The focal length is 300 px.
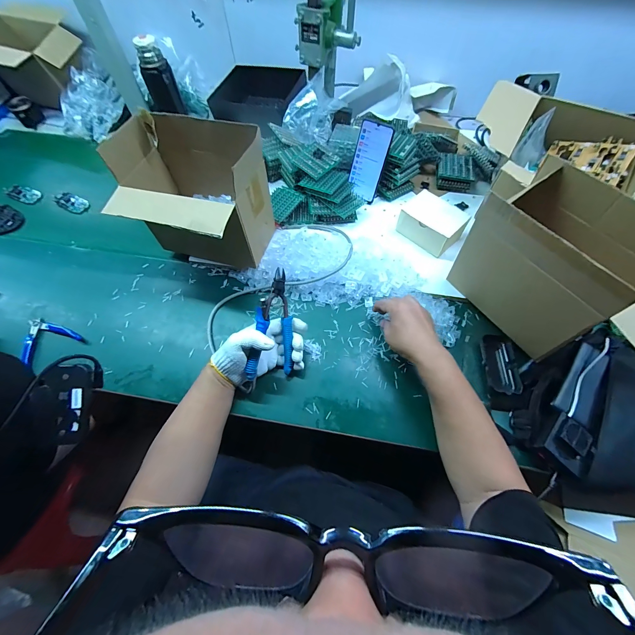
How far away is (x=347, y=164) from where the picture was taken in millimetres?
710

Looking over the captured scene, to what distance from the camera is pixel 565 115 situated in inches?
24.75

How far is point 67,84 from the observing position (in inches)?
32.66

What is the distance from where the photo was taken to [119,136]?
0.50 meters

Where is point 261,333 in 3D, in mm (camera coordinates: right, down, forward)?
(-91, 26, 482)

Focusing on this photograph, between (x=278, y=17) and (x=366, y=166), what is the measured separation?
573 mm

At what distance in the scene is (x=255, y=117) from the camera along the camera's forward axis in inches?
36.06

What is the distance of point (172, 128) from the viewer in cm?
53.9

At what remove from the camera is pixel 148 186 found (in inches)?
23.25

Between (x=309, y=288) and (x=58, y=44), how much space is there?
987 millimetres

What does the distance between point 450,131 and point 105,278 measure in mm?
906

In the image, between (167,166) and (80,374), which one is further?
(167,166)

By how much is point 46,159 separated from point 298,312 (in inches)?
40.46

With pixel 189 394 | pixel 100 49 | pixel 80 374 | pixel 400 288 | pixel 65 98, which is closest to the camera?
pixel 80 374

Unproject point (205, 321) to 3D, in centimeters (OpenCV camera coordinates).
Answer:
(-22.5, 0.8, 59.7)

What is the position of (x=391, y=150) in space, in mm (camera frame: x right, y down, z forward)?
(166, -375, 670)

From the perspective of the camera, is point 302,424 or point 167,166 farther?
point 167,166

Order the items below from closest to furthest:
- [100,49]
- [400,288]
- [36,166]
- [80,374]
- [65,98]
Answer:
[80,374] < [400,288] < [100,49] < [65,98] < [36,166]

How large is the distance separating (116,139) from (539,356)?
802 millimetres

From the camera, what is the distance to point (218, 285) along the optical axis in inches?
24.94

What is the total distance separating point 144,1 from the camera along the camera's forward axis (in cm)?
81.5

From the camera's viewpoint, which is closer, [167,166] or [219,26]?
[167,166]

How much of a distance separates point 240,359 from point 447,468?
0.36m
